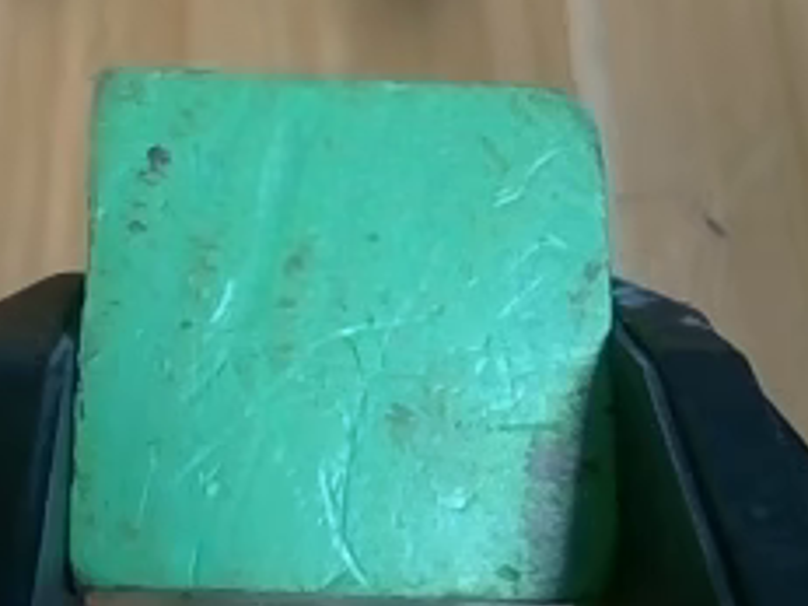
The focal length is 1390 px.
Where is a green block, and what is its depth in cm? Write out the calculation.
Position in the image: (344, 415)
Endpoints: (82, 336), (599, 361)
Span in pixels = √((599 − 82)² + (361 − 336)²) = 518 px
True span ≈ 4.1 cm
Depth = focal length × true span / span in pixels = 1390 × 4.1 / 518 = 11.0 cm
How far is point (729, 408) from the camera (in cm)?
9.8
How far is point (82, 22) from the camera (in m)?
0.25
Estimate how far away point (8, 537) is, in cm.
8.7
